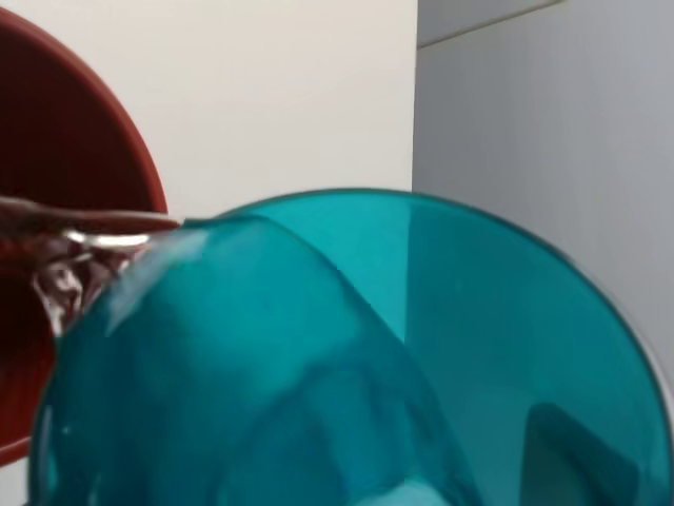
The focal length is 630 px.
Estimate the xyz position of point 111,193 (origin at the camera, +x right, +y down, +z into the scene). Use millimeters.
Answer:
(-51, -15, 147)

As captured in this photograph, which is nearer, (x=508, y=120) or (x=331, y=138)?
(x=331, y=138)

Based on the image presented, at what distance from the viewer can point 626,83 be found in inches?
18.15

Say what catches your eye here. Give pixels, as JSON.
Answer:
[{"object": "teal cup", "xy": [348, 369]}]

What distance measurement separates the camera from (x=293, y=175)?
0.306m

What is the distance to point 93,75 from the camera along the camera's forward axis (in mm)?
134

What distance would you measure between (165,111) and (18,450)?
6.32 inches

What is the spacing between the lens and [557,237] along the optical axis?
0.472 metres

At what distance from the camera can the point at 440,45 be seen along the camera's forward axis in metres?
0.572

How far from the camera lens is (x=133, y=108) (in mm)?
239

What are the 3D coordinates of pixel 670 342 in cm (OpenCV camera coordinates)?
(21.5, 5.4, 41.1)

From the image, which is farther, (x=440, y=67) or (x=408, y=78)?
(x=440, y=67)

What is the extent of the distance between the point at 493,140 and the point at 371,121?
19.5cm

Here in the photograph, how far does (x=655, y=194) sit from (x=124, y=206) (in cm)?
39.2

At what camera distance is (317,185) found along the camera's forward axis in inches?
12.56

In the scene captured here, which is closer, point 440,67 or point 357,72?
point 357,72

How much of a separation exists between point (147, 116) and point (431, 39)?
1.299 feet

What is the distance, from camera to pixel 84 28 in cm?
22.6
